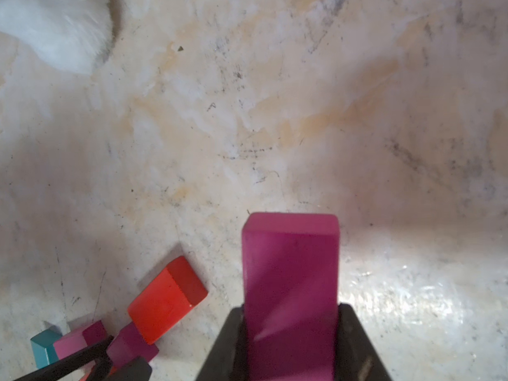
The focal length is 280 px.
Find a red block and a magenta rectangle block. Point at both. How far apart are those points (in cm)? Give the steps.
Red block: pixel (174, 292), depth ~ 17.3 cm
Magenta rectangle block: pixel (289, 243), depth ~ 8.5 cm
Difference across the image ~ 8.7 cm
Depth difference = 17.3 - 8.5 = 8.8 cm
Distance = sqrt(difference across the image**2 + depth difference**2) = sqrt(8.7**2 + 8.8**2) = 12.4 cm
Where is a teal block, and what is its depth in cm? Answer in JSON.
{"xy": [45, 354], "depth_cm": 26.8}
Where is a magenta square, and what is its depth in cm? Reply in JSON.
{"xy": [130, 346], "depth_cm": 20.6}
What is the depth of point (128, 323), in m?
0.224
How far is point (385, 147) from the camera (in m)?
0.119
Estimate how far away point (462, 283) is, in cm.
11.4
